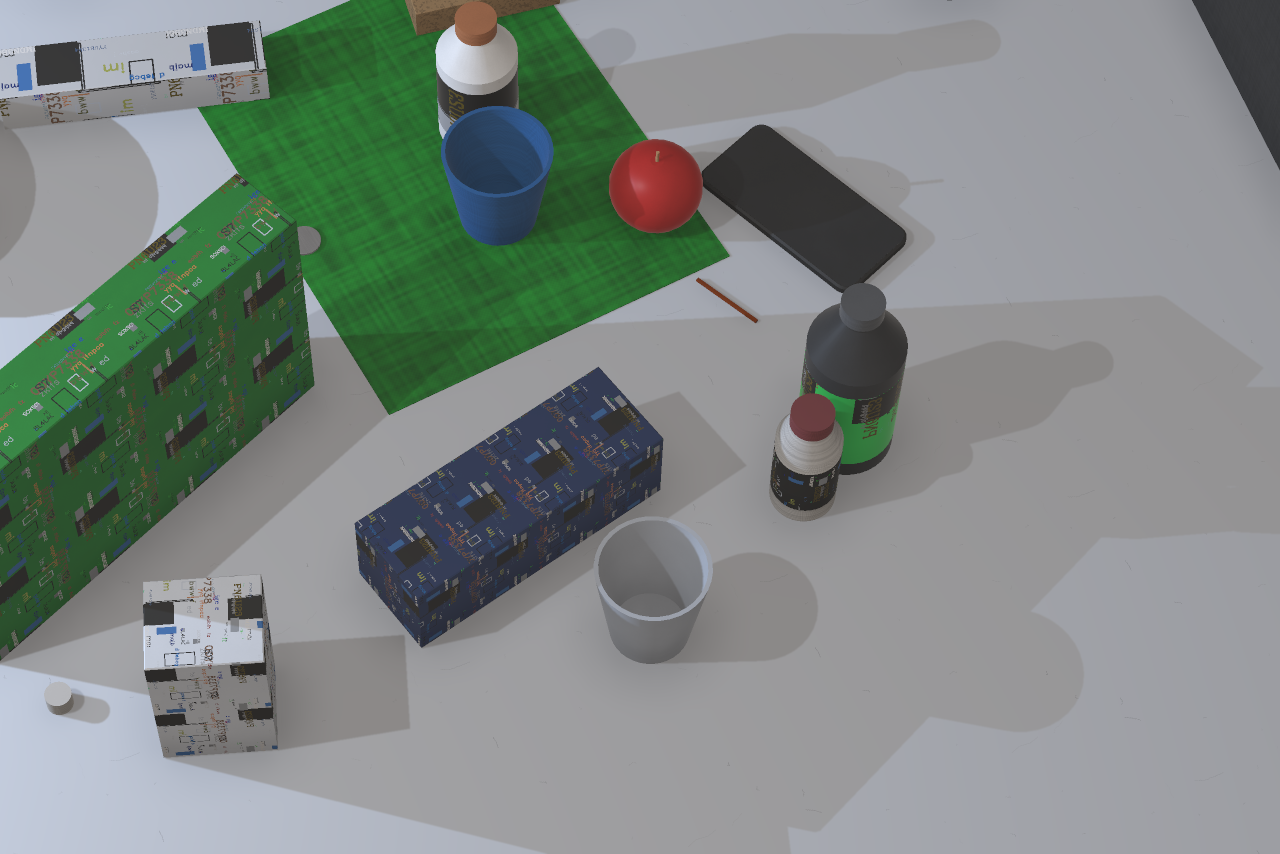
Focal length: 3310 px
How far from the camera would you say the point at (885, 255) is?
239 cm
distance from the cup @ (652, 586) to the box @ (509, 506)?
12 cm
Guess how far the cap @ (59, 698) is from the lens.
218 cm
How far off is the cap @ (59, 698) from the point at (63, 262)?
36 cm
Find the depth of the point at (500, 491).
221 cm
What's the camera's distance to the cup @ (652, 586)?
224 cm
